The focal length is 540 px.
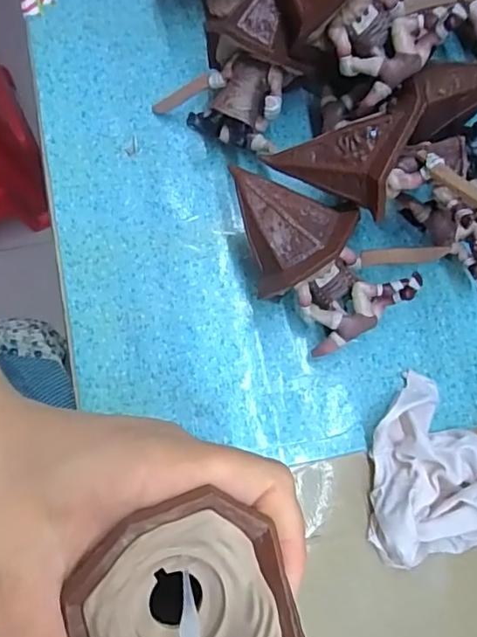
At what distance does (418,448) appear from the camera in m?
0.27

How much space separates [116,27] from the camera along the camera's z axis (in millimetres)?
340

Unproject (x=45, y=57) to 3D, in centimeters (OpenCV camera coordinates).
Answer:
(-12.2, -16.6, 33.3)

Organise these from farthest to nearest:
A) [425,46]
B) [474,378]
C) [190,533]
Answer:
[474,378]
[425,46]
[190,533]

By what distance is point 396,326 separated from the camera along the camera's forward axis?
306mm

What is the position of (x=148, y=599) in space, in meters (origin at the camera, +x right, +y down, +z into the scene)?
(-0.026, 0.081, 0.160)

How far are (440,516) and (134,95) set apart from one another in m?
0.29

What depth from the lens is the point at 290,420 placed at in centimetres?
29.5

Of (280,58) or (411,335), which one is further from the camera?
(411,335)

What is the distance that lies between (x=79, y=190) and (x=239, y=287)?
0.368 ft

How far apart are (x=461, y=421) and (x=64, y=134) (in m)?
0.28

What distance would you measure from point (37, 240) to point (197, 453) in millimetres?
1043

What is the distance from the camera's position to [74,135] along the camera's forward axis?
0.32 meters

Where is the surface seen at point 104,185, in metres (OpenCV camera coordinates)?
(-0.080, -0.079, 0.318)

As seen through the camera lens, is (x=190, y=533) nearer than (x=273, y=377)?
Yes

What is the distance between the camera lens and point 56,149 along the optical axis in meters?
0.32

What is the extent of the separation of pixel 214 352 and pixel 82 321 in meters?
0.08

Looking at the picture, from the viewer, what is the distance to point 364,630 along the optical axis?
0.910 ft

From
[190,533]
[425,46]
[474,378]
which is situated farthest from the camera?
[474,378]

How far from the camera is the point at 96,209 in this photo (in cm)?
31.5

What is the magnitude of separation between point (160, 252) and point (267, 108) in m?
0.10

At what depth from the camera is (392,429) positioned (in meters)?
0.29

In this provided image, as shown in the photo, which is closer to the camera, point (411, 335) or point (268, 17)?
point (268, 17)
